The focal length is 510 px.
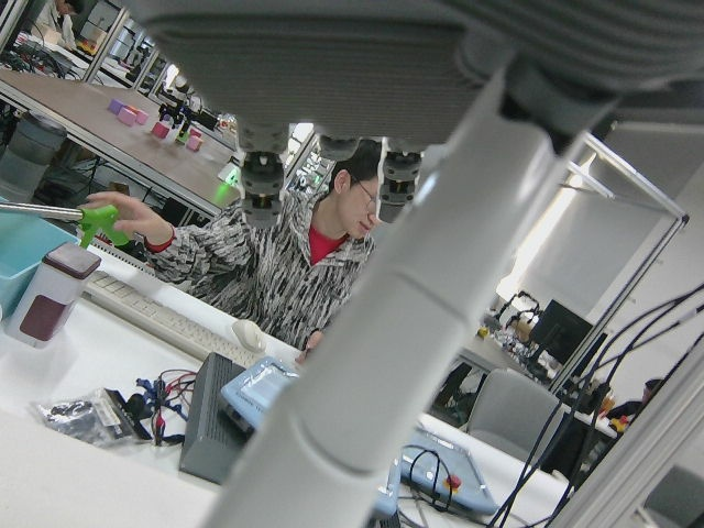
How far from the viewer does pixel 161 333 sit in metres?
0.85

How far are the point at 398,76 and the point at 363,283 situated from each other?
3.6 centimetres

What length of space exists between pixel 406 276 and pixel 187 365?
82.0 centimetres

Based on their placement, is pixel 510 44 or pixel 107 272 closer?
pixel 510 44

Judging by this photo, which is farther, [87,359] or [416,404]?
[87,359]

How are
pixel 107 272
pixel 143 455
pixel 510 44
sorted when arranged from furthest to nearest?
pixel 107 272 > pixel 143 455 > pixel 510 44

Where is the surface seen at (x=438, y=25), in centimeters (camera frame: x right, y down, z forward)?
(1.2, -3.4, 7.3)

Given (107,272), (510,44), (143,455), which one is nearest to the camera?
(510,44)

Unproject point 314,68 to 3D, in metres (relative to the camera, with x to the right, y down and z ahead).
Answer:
(-0.006, -0.031, 0.082)

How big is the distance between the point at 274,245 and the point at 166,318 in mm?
374

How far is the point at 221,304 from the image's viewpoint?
1144 millimetres

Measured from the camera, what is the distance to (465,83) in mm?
84

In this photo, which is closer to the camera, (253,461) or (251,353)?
(253,461)

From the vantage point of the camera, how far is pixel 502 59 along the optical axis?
0.225ft

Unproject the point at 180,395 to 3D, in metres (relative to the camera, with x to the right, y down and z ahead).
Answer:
(-0.249, 0.189, 0.730)

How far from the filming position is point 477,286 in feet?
0.21

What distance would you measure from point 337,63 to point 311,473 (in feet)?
0.20

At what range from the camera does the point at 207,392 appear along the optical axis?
706mm

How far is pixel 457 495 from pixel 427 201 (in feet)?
3.27

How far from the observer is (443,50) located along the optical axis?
0.08 meters

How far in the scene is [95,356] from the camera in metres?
0.72

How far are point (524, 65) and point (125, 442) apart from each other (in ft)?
2.17

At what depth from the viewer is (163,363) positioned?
2.599ft
